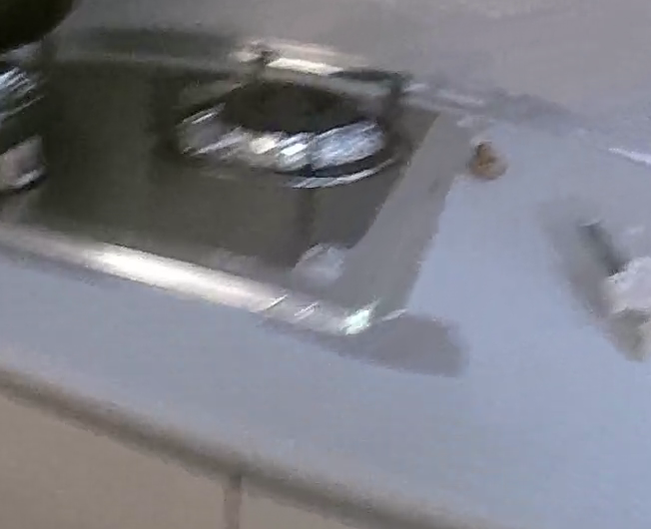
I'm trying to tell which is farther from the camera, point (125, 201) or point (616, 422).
Looks like point (125, 201).
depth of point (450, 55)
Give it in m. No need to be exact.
The camera is 0.72 meters from point (450, 55).
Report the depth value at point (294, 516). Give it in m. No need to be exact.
Roughly 0.30 meters.
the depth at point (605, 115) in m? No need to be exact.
0.69 meters from the camera.
